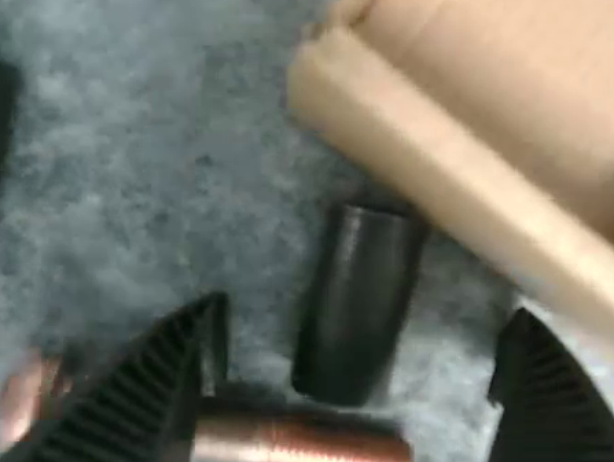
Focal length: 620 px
The distance from the camera to the spot at pixel [293, 407] is 4.7 in.
Of the two, the black sleeve located at [350, 281] and the spot at pixel [433, 113], the farther is the black sleeve located at [350, 281].
The copper bolt located at [301, 446] lies at roughly 4.4 in from the camera.
From the viewpoint of this photo, the spot at pixel [609, 72] is 4.5 in away.
The vector from the black sleeve located at [350, 281] to the copper bolt located at [301, 446] has a length of 1.3 in.
Along the camera's viewing axis, the spot at pixel [131, 321] is 4.5 in out.
Straight-line distance, the spot at pixel [609, 72] to the spot at pixel [546, 458]: 2.7 in.
